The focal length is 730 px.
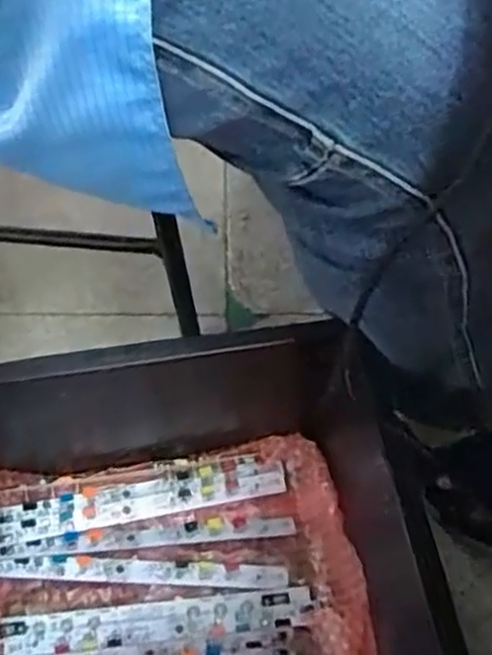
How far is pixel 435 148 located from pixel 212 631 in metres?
0.50

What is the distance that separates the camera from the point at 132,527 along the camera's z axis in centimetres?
70.4

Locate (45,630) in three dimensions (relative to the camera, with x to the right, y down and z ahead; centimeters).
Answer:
(-18.6, 28.1, 65.7)

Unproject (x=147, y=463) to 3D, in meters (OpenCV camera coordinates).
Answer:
(-0.100, 0.139, 0.736)

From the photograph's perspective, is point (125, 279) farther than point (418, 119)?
Yes

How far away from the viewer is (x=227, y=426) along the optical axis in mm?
749

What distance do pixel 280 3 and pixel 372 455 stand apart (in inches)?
18.62

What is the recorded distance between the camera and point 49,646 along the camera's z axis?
0.65 metres

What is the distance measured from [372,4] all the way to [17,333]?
0.61m

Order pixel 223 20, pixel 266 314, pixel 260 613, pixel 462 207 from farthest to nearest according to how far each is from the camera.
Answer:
pixel 266 314 > pixel 260 613 > pixel 462 207 > pixel 223 20

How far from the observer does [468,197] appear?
35.6cm

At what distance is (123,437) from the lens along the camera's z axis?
74.9cm

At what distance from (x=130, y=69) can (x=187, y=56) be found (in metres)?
0.03

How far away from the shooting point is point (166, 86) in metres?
0.36

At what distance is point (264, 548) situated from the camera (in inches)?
28.41

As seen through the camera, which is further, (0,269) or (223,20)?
(0,269)

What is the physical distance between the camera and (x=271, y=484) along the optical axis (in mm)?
736

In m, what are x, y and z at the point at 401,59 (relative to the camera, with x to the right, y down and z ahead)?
(0.066, -0.115, 0.324)

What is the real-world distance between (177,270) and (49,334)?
20.7cm

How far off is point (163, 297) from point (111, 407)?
0.546 ft

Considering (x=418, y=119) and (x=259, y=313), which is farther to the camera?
(x=259, y=313)

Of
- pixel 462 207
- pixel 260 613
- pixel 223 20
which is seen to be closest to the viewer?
pixel 223 20

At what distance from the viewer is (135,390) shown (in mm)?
768
